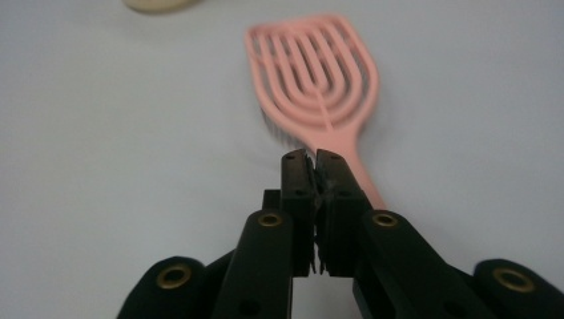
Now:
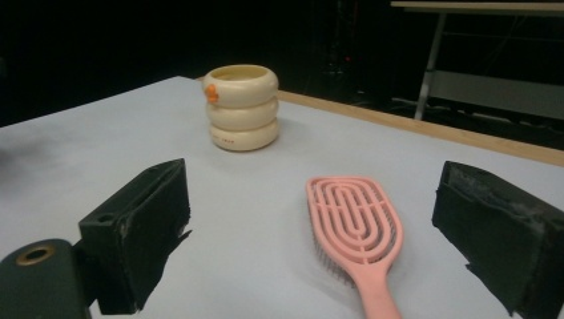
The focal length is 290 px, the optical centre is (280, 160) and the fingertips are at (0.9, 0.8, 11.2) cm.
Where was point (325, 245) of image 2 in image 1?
[271, 112]
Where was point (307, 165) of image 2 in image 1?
[254, 14]
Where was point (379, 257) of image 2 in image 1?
[347, 115]
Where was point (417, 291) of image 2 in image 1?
[395, 152]
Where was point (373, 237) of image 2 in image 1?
[337, 91]
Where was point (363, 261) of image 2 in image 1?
[325, 124]
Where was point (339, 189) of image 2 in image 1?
[292, 36]
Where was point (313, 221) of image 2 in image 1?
[255, 84]
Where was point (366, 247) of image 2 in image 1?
[329, 106]
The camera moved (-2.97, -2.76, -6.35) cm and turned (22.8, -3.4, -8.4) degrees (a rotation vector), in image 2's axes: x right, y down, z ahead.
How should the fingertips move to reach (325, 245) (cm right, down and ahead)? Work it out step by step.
In image 1: (271, 112)
Lens distortion: small
Corrected for the turn = (271, 112) rotated by (-22.8, 3.4, 8.4) degrees = (287, 229)
Parallax in x = 287 - 325 = -38 px
Pixels from centre = 287 - 280 = 7 px
Depth = (focal length * move right - pixels from centre * move ahead) / parallax = (290 * (-2.97) - 7 * (-6.35)) / (-38) = (-861.3 - (-44.45)) / (-38) = -816.85 / (-38) = 21.5 cm
Right of the camera = (x - centre x) * depth / focal length = (325 - 280) * 21.5 / 290 = 3.3 cm
Down from the camera = (y - centre y) * depth / focal length = (245 - 160) * 21.5 / 290 = 6.3 cm
Offset = (right, down, depth) - fingertips = (3.3, 6.3, 21.5) - (0.9, 0.8, 11.2) = (2.4, 5.5, 10.3) cm
Between the fingers? no
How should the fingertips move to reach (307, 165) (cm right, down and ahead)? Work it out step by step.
In image 1: (254, 14)
Lens distortion: small
Corrected for the turn = (254, 14) rotated by (-22.8, 3.4, 8.4) degrees = (285, 139)
Parallax in y = 139 - 165 = -26 px
Pixels from centre = 139 - 160 = -21 px
Depth = (focal length * move down - pixels from centre * move ahead) / parallax = (290 * (-2.76) - (-21) * (-6.35)) / (-26) = (-800.4 - 133.35) / (-26) = -933.75 / (-26) = 35.9 cm
Right of the camera = (x - centre x) * depth / focal length = (307 - 280) * 35.9 / 290 = 3.3 cm
Down from the camera = (y - centre y) * depth / focal length = (165 - 160) * 35.9 / 290 = 0.6 cm
Offset = (right, down, depth) - fingertips = (3.3, 0.6, 35.9) - (0.9, 0.8, 11.2) = (2.4, -0.2, 24.7) cm
Between the fingers? no
